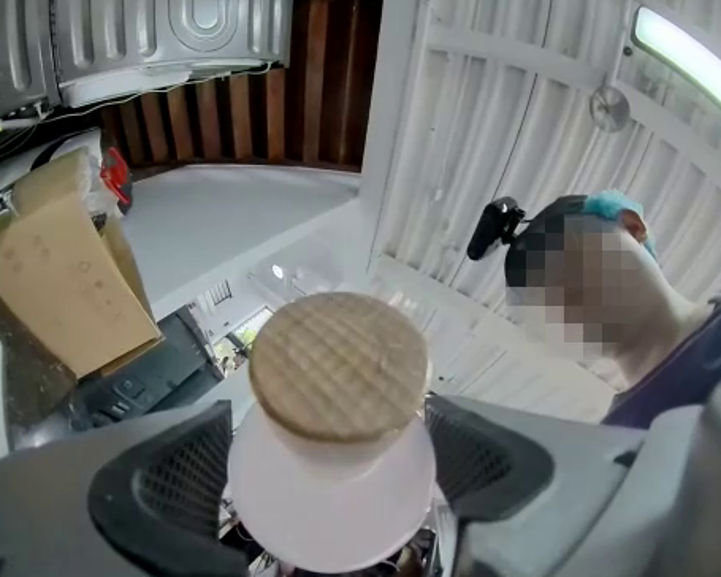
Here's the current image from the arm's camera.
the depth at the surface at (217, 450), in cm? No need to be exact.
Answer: 6
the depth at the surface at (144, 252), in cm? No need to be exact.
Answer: 93
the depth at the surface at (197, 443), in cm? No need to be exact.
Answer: 5
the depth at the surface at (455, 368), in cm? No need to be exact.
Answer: 242
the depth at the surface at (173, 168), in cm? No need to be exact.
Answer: 187
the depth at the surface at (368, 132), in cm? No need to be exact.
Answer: 141
